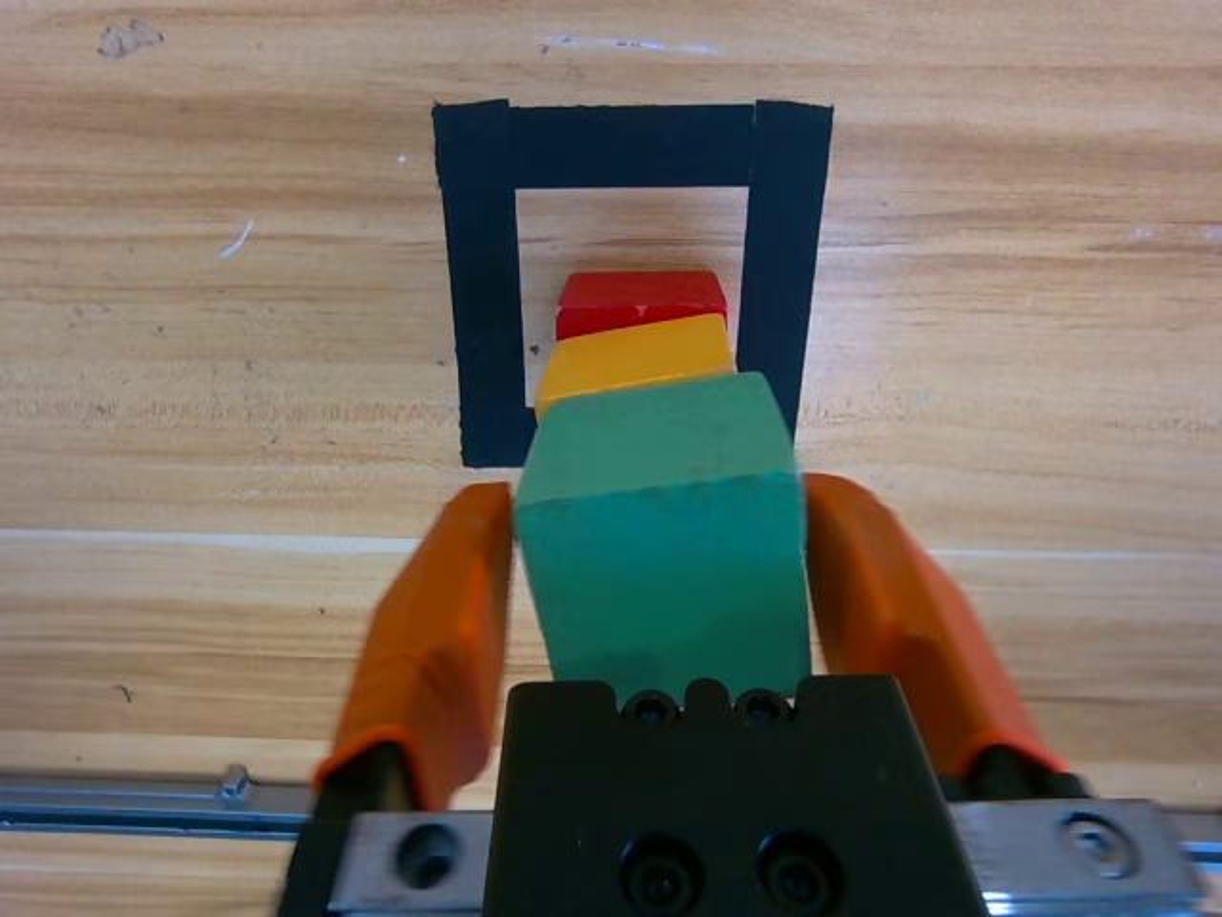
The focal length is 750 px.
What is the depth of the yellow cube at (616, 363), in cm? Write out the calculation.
Actual span ≈ 3.9 cm
Endpoints: (543, 381), (725, 337)
Span in pixels = √((725 - 543)² + (381 - 337)²) = 187 px
Depth = focal length × actual span / span in pixels = 750 × 3.9 / 187 = 15.6 cm
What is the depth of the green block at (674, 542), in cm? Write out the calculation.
Actual span ≈ 4.1 cm
Endpoints: (524, 556), (803, 530)
Span in pixels = √((803 - 524)² + (556 - 530)²) = 280 px
Depth = focal length × actual span / span in pixels = 750 × 4.1 / 280 = 11.0 cm
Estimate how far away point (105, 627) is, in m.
0.269
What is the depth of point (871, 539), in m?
0.116
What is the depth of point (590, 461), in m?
0.113
